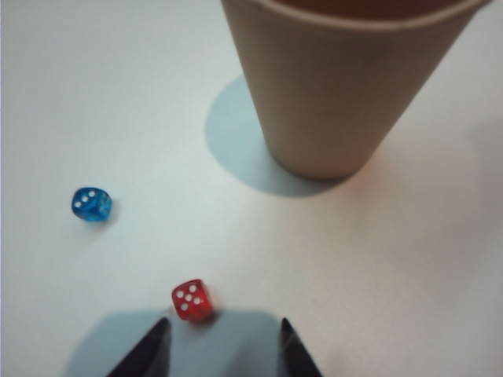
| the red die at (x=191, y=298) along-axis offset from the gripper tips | 2.9 centimeters |
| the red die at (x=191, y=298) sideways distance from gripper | left: 1.5 centimeters |
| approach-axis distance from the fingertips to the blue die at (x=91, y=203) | 6.0 centimeters |
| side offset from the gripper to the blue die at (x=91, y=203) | left: 6.0 centimeters |
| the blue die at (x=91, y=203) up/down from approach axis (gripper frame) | up: 0.3 centimeters |
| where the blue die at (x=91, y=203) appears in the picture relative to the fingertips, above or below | above |
